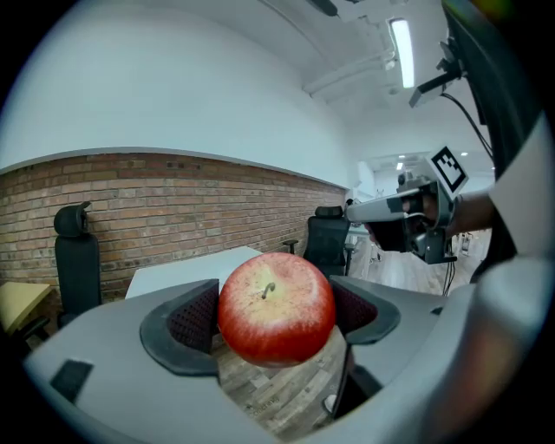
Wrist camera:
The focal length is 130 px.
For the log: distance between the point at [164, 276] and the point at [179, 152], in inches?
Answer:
approximately 26.0 in
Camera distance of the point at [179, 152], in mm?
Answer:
approximately 568 mm
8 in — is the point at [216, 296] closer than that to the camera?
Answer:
yes
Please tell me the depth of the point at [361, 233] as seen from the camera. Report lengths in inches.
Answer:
approximately 54.5 in
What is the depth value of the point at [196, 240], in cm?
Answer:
approximately 75.1 cm
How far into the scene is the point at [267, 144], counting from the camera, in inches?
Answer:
approximately 37.2 in
